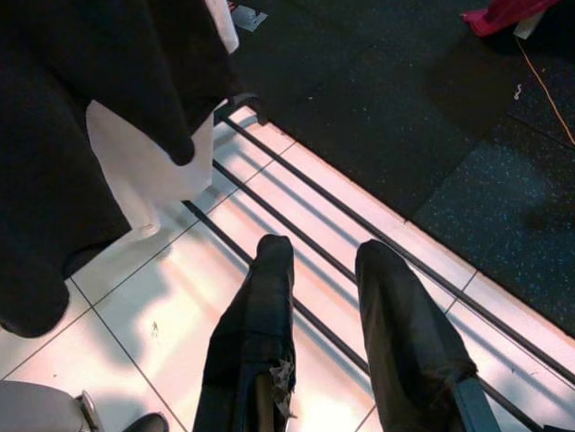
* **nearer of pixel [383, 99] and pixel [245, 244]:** pixel [245, 244]
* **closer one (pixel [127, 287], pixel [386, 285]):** pixel [386, 285]
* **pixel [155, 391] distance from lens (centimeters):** 73.4
